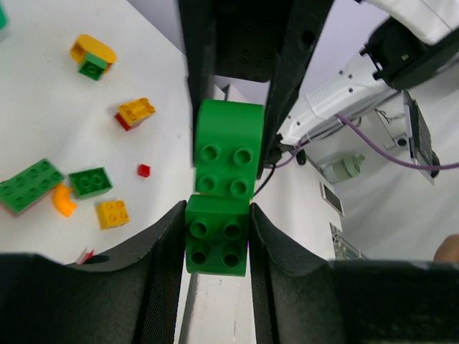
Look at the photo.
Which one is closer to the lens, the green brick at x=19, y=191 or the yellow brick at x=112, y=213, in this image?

The green brick, I think.

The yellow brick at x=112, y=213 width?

Looks like 3.6 centimetres.

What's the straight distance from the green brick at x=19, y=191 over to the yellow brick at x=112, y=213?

Close to 10.5 centimetres.

